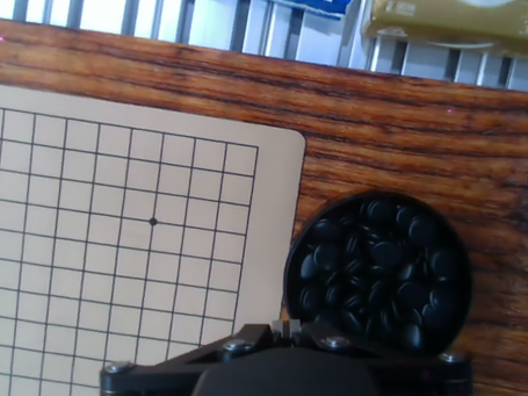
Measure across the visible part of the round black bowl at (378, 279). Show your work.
Physical span: about 12.5 cm
Edge pixels: (296, 241), (471, 292)
Span in the image = sqrt((471 - 296)^2 + (292 - 241)^2) = 182 px
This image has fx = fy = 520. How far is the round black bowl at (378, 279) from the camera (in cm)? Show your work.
Distance from the camera = focal length * physical span / span in the image = 520 * 12.5 / 182 = 35.7 cm
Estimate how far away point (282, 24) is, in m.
0.39
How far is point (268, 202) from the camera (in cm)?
39.6
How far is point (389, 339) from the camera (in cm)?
36.5
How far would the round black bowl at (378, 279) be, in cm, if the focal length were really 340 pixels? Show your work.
Distance from the camera = focal length * physical span / span in the image = 340 * 12.5 / 182 = 23.4 cm
